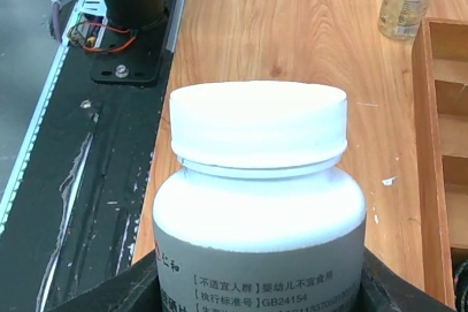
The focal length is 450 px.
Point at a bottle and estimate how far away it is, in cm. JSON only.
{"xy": [260, 219], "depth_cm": 8.6}
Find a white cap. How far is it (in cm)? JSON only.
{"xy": [260, 123], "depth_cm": 8.2}
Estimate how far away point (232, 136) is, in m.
0.083
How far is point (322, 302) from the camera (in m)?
0.093
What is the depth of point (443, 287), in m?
0.325
